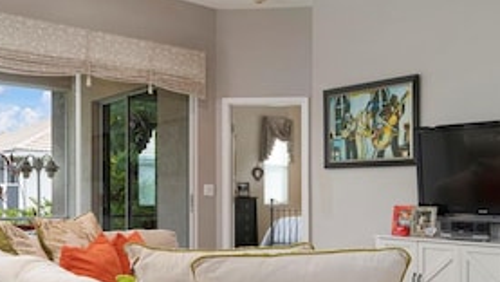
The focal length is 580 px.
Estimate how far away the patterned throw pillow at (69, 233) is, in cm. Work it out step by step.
Endpoints: (41, 244), (94, 214)
Physical span ≈ 34.5 cm
Apparent span = √((94 - 41)² + (244 - 214)²) = 61 px
Distance from the camera = focal length · physical span / apparent span = 580 · 34.5 / 61 = 328.0 cm
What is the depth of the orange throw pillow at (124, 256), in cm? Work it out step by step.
Endpoints: (127, 231), (127, 274)
Physical span ≈ 23.6 cm
Apparent span = 274 - 231 = 43 px
Distance from the camera = focal length · physical span / apparent span = 580 · 23.6 / 43 = 318.3 cm
